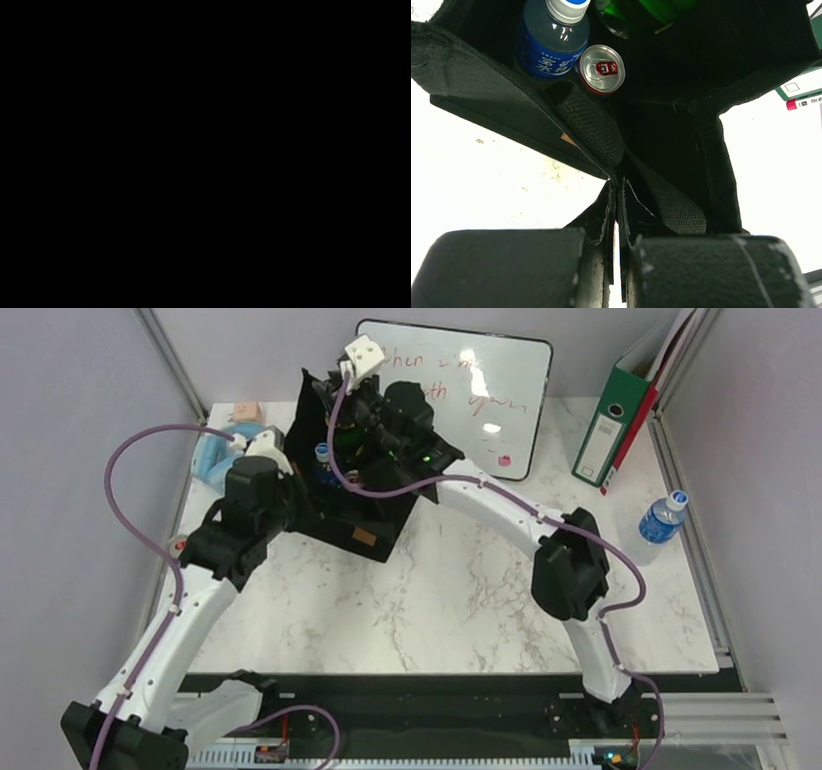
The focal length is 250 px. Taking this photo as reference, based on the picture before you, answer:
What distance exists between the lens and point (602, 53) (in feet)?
0.92

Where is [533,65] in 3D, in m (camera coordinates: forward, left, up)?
(0.265, 0.091, 0.095)

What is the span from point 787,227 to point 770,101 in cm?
30.2

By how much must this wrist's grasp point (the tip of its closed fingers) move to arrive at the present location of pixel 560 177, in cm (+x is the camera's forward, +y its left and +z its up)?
(22.3, 8.7, -1.5)

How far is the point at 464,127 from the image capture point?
0.33 m

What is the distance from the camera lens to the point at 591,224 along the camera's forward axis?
8.3 cm

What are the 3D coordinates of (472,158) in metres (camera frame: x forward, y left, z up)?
(0.327, 0.193, -0.004)

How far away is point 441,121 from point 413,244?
0.15 metres

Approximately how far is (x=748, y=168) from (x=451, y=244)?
592 mm

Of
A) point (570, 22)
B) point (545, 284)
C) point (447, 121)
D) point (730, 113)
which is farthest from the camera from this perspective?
point (730, 113)

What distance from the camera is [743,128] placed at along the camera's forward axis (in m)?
0.55

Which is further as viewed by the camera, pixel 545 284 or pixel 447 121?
pixel 447 121

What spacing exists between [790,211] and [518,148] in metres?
0.62

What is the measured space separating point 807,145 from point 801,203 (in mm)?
149

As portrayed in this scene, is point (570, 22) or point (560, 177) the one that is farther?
point (560, 177)

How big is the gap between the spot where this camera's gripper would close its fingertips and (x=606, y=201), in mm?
42

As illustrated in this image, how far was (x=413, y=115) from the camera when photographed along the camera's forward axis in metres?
0.30

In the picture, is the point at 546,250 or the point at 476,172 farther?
the point at 476,172

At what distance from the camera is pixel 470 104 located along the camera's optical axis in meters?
0.33

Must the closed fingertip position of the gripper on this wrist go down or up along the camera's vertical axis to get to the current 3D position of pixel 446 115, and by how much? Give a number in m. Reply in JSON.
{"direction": "up", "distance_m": 0.069}

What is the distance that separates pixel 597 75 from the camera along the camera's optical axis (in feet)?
0.93

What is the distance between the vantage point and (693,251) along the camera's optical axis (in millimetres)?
32

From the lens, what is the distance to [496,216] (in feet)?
1.09

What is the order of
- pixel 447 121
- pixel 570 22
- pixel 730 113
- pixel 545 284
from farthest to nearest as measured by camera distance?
pixel 730 113
pixel 447 121
pixel 570 22
pixel 545 284

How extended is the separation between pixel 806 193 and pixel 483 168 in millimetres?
716

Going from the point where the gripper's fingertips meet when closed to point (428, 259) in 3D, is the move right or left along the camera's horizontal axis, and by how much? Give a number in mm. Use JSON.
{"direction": "left", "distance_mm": 23}

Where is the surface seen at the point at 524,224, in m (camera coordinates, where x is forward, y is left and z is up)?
(0.347, 0.133, -0.096)
